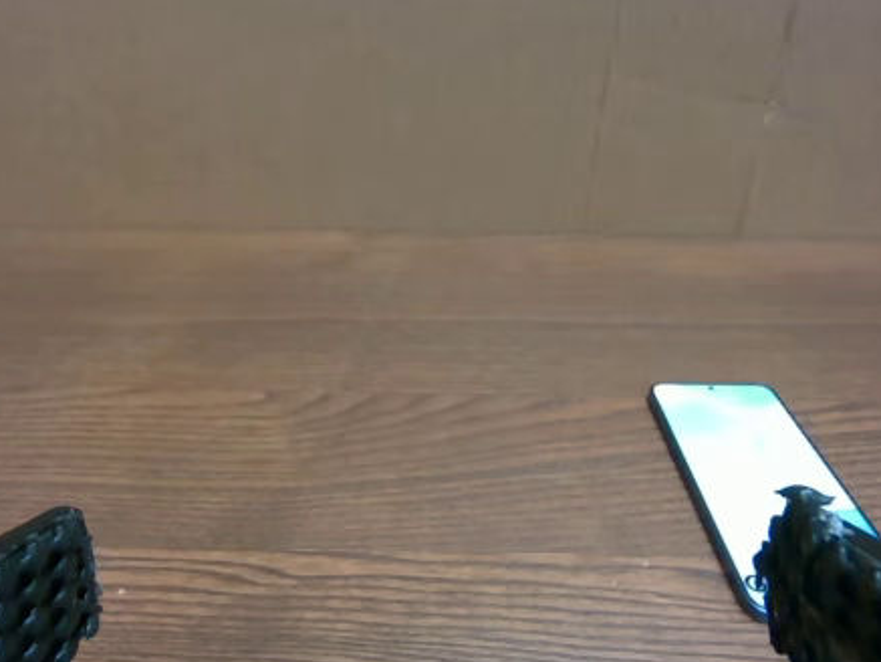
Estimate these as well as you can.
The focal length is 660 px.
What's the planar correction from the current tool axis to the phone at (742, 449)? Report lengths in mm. You'd move 179 millimeters right and 150 millimeters down.
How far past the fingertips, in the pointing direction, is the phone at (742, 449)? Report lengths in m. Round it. The phone at (742, 449): 0.21 meters.
